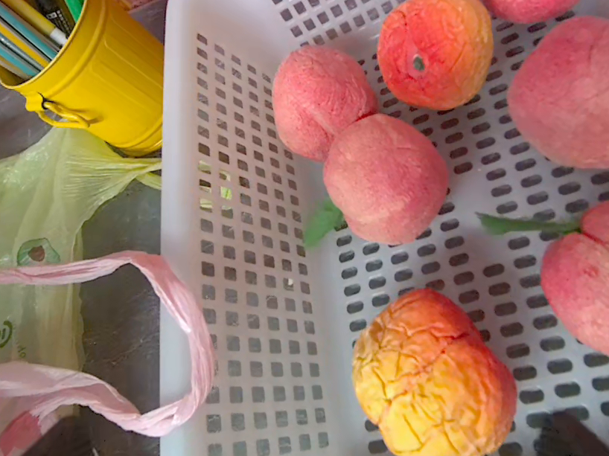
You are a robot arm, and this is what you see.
Q: Would a ruler show the big peach at (386, 172) as wider than 0.036 m?
A: yes
